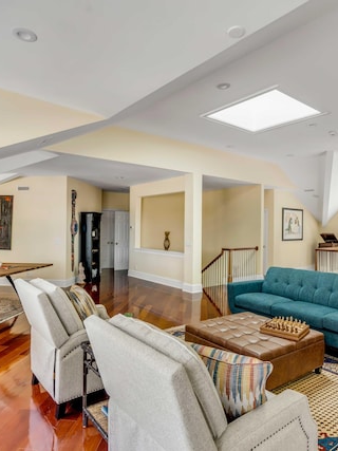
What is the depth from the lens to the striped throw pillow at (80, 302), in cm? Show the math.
Edges: (72, 285), (89, 316)
Physical span across the view ≈ 30.0 cm
Apparent span = √((89 − 72)² + (316 − 285)²) = 35 px
Focal length ≈ 300 px
Depth = focal length × physical span / apparent span = 300 × 30.0 / 35 = 257.1 cm
